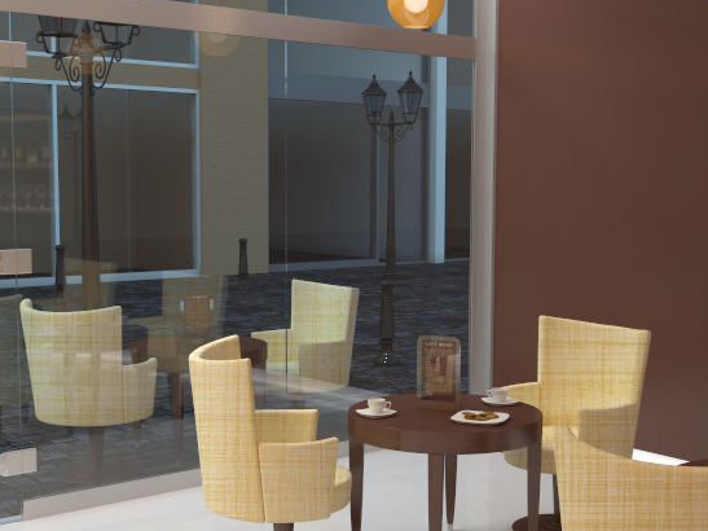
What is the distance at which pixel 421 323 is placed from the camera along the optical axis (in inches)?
293

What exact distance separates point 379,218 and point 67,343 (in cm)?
218

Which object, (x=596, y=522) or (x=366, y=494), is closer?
(x=596, y=522)

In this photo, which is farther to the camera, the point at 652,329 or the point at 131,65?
the point at 652,329

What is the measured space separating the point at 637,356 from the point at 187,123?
2679 millimetres

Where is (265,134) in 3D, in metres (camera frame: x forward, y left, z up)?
(6.57, 0.50, 0.75)

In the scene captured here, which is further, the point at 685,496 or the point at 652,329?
the point at 652,329

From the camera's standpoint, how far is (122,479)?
20.0 ft

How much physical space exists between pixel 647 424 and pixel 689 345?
0.58 m

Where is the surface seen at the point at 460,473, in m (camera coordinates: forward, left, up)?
(6.69, -0.62, -1.22)

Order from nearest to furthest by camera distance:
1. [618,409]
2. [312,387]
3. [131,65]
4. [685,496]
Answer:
[685,496] → [618,409] → [131,65] → [312,387]

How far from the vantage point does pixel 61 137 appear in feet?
19.0

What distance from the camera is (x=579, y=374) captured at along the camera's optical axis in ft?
19.2

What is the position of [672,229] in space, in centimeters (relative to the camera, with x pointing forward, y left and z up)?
(661, -184, 21)

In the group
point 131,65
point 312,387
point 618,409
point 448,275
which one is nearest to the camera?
point 618,409

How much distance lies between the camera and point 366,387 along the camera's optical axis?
7.17 m

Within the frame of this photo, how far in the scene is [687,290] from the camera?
257 inches

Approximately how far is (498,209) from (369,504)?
8.10 ft

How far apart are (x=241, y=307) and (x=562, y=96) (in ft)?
8.00

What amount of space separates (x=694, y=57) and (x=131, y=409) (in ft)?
12.0

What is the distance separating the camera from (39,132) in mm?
5704

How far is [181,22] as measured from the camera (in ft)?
20.2

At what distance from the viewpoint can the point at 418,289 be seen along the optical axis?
7.41 meters
